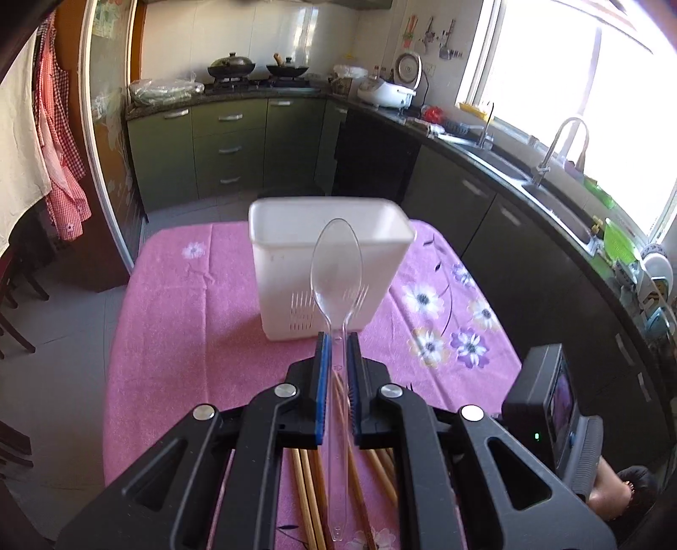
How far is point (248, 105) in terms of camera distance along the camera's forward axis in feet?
4.095

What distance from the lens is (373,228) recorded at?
10.36 inches

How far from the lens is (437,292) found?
40.7 cm

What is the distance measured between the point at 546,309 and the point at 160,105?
2.034 metres

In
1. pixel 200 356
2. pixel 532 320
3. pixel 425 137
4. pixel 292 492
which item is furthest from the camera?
pixel 425 137

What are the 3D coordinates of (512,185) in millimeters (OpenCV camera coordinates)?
(616, -323, 718)

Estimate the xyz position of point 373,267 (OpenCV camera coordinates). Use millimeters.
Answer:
(34, -9, 236)

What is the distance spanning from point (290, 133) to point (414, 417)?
180.1 centimetres

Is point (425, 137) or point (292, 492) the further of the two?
point (425, 137)

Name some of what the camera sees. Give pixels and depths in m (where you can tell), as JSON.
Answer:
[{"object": "sink", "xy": [562, 211]}, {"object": "white slotted utensil holder", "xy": [283, 279], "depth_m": 0.218}]

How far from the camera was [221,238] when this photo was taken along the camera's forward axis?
0.410 meters

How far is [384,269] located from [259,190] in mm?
1753

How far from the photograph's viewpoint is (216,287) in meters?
0.342

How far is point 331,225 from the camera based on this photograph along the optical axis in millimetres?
174

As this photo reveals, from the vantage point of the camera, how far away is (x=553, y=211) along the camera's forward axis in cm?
83.5

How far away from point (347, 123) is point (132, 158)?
1320 mm

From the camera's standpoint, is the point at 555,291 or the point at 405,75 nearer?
the point at 555,291

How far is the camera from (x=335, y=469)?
0.211m
